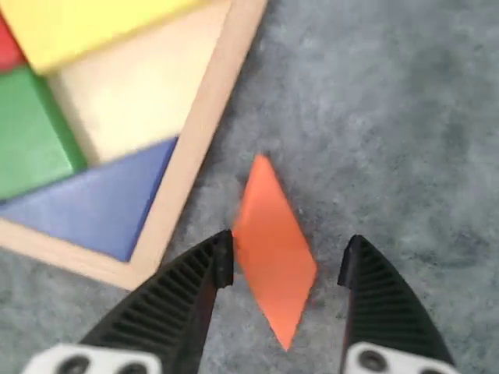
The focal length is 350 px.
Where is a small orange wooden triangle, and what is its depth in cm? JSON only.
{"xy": [277, 265], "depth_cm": 12.8}
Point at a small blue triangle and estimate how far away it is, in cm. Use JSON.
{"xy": [96, 209], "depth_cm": 12.1}
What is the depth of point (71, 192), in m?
0.119
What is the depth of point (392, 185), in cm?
13.6
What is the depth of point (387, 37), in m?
0.124
